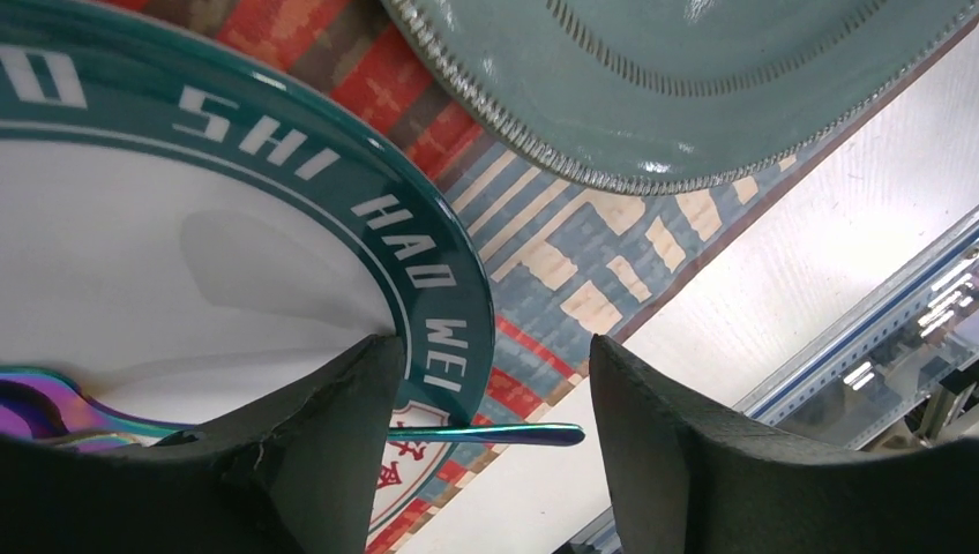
How far into the scene is the placemat @ (589, 253), counting from the camera? Tell me briefly.
Its depth is about 17.8 cm.

What is the lateral distance, with direction, from the gripper tips to the placemat @ (589, 253)? Tell me briefly.
Just about 3.4 cm right.

